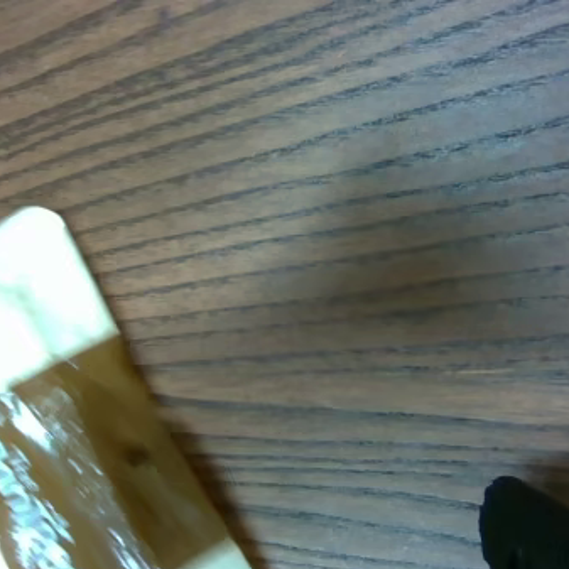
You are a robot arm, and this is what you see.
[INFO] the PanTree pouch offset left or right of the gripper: 6.5 cm left
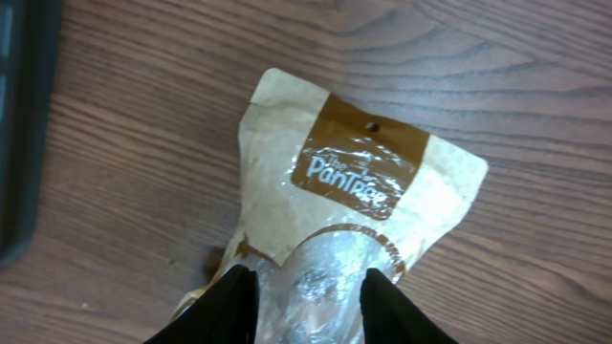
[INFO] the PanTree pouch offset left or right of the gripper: 3.3 cm right
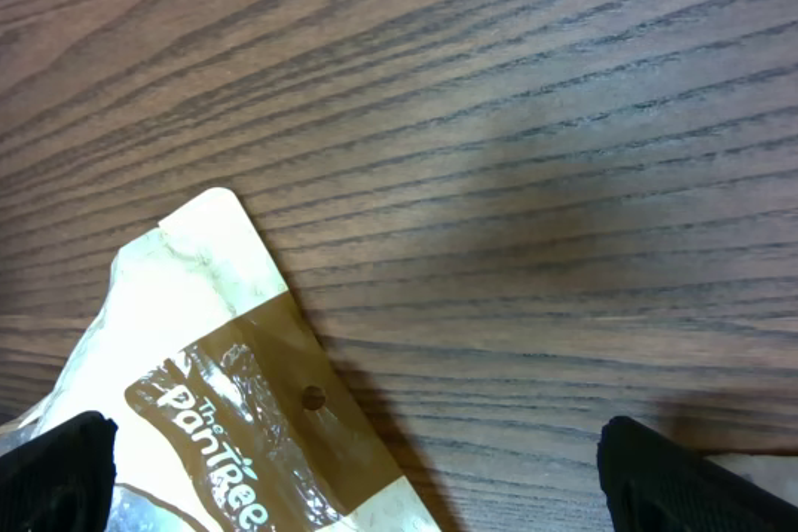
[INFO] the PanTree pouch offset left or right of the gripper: 3.6 cm left
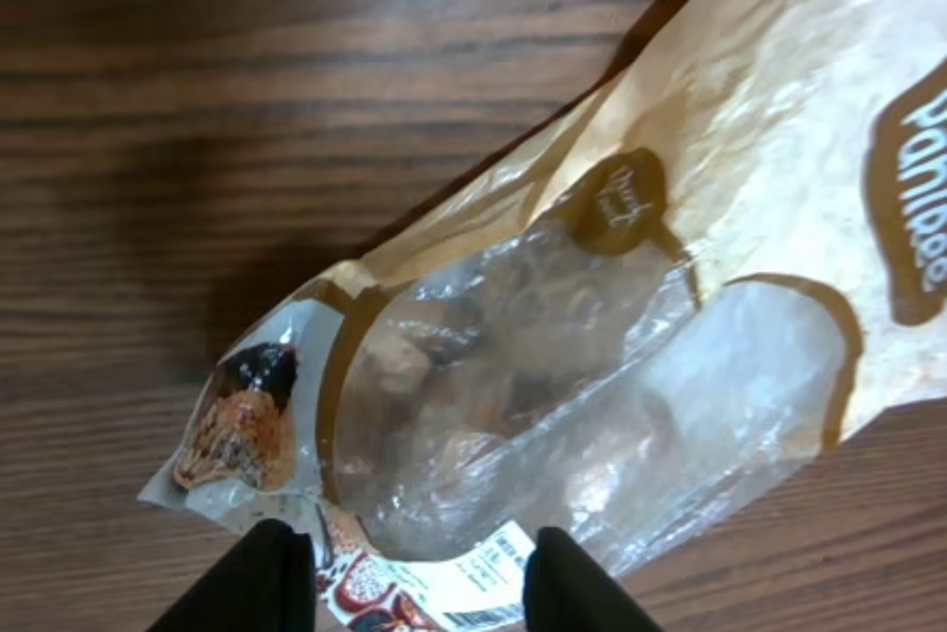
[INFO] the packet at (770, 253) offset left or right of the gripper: 7.5 cm right
